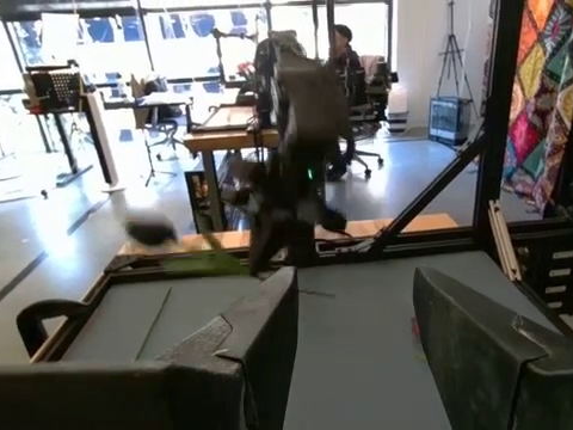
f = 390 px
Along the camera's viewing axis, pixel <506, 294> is 615 millimeters out.
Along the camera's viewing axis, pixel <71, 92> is 3888 millimeters out.
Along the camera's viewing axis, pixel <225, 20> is 4459 millimeters out.
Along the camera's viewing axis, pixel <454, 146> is 4625 millimeters out.
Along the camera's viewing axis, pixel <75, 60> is 3952 millimeters out.
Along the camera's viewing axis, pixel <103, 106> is 4003 millimeters out.
